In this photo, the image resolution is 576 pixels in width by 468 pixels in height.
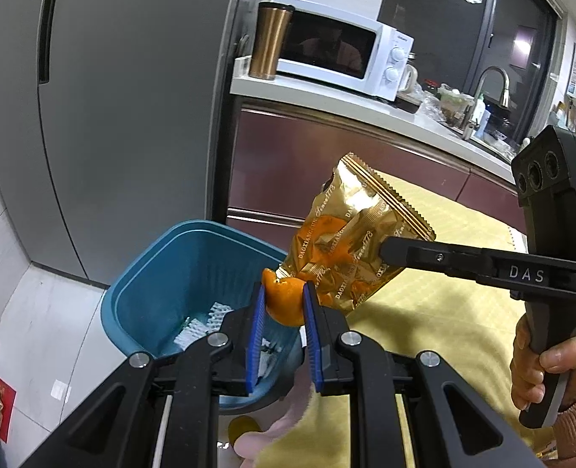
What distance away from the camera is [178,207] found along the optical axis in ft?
2.05

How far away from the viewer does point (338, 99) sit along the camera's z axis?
55.3cm

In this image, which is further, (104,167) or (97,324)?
(97,324)

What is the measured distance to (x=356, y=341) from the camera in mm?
79

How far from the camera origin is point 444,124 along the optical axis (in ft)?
3.03

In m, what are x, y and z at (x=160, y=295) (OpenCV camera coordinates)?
(-0.171, 0.084, 0.314)

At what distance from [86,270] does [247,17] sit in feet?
3.36

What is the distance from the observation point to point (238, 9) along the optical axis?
1.306 ft

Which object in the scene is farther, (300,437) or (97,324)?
(97,324)

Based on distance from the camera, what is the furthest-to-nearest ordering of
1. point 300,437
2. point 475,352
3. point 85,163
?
point 85,163, point 475,352, point 300,437

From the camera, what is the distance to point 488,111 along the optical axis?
1025mm

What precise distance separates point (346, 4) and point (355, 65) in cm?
45.9

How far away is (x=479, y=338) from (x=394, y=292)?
122 millimetres

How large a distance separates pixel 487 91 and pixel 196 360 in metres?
1.67

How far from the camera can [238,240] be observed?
334mm

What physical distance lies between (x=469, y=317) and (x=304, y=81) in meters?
0.71

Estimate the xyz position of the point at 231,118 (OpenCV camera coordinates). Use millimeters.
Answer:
(-139, -286, 589)

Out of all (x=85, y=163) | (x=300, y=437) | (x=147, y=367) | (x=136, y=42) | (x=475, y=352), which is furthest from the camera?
(x=85, y=163)

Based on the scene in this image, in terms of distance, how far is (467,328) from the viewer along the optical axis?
21.7 centimetres

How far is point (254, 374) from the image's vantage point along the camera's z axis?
76mm

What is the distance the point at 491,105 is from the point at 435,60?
17.38 inches

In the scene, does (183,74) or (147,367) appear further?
(183,74)

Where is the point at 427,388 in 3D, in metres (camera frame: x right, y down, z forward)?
(0.040, 0.044, 0.057)
